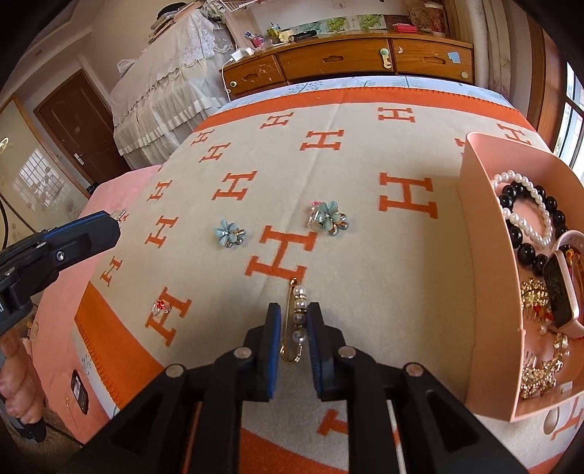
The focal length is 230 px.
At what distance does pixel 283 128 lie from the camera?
272 mm

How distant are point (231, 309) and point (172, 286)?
74 mm

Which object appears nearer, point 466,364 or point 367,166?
point 466,364

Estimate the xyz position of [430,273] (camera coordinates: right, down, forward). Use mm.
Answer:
(84, 13, 118)

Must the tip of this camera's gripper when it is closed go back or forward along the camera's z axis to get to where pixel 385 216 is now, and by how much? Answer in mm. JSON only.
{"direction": "forward", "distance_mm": 20}

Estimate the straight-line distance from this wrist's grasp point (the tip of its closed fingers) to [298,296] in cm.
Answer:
1.1

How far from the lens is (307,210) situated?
0.17m

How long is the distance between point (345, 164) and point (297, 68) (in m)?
0.92

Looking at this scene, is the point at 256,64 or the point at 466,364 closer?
the point at 466,364

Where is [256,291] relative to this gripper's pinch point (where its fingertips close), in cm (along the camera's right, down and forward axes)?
(-2.6, -0.9, 2.2)

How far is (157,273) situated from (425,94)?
434mm

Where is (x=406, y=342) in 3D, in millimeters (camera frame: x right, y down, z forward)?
(62, 49, 103)

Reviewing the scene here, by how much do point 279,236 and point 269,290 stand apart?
0.145 ft

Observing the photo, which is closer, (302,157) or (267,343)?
(267,343)

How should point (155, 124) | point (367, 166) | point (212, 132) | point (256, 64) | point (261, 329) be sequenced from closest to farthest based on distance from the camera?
point (261, 329), point (367, 166), point (212, 132), point (256, 64), point (155, 124)

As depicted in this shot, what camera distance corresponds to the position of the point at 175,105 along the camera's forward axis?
1.00m

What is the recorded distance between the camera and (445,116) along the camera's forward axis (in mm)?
194

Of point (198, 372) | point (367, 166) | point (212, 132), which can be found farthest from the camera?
point (212, 132)

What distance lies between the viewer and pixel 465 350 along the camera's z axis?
0.09m

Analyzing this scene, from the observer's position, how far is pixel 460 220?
12.6 cm

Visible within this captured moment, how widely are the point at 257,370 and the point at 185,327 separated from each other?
10.9 centimetres

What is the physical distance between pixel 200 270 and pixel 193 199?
0.11 metres

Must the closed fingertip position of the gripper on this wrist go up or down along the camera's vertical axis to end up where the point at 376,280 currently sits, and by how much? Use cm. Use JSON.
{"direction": "up", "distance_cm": 1.9}

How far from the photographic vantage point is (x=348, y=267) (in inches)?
5.46

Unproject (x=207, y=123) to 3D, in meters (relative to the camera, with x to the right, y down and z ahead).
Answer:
(-0.191, -0.287, 0.417)

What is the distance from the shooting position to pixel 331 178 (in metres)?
0.19

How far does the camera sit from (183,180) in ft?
0.95
